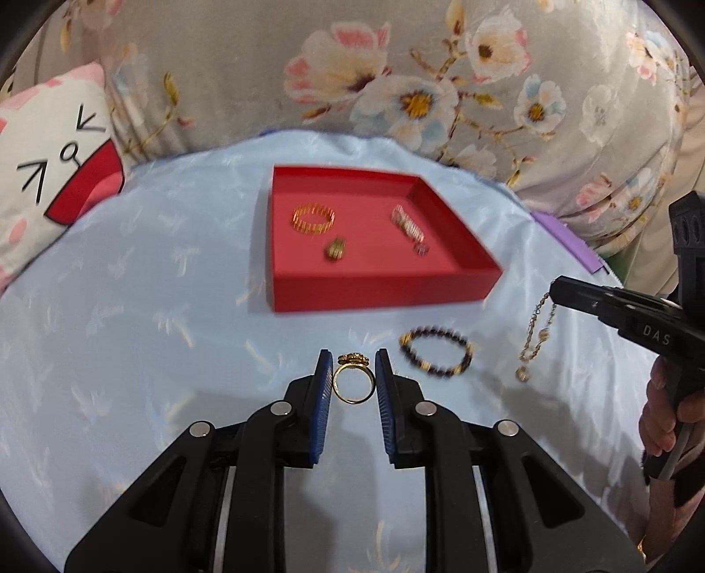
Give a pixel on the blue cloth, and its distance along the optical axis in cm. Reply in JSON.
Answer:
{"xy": [132, 331], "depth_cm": 18.0}

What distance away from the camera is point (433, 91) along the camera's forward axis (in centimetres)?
41.5

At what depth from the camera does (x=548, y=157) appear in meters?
0.514

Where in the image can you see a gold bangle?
[314,218]

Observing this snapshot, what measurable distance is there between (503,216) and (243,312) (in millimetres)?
524

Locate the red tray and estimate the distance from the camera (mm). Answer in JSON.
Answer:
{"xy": [379, 289], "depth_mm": 238}

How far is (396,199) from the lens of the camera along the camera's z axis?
1.449ft

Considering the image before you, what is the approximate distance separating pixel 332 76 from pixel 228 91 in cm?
18.9

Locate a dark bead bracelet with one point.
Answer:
(436,357)

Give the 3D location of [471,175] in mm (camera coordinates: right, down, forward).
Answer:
(286, -266, 570)

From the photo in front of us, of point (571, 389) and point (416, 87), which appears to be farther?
point (416, 87)

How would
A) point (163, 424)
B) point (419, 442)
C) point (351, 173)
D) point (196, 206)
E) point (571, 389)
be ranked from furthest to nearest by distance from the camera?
point (351, 173) → point (196, 206) → point (571, 389) → point (163, 424) → point (419, 442)

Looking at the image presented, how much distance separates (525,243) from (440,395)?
0.393 meters

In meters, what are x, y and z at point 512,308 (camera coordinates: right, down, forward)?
(0.203, 0.029, 0.301)

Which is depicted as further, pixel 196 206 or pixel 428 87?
pixel 428 87

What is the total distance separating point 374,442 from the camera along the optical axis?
165 mm

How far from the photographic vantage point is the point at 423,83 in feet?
1.312

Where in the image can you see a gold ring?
(354,385)

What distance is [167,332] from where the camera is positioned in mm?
191

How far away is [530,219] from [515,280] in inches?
14.54

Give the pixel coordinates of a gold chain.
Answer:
(536, 335)

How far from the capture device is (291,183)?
38.3 cm

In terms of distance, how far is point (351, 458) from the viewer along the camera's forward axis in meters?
0.154
